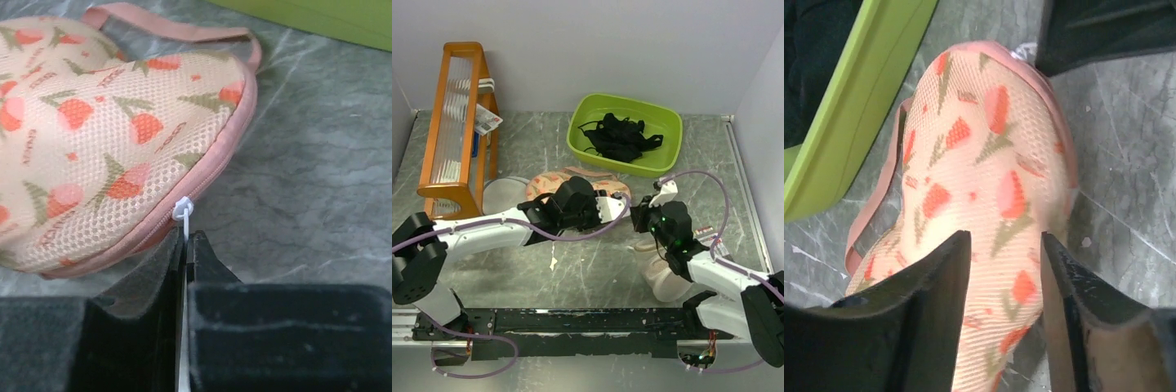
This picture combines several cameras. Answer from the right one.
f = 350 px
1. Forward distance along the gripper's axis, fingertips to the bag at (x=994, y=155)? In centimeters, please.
About 6.3 cm.
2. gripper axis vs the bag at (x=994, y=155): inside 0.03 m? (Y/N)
Y.
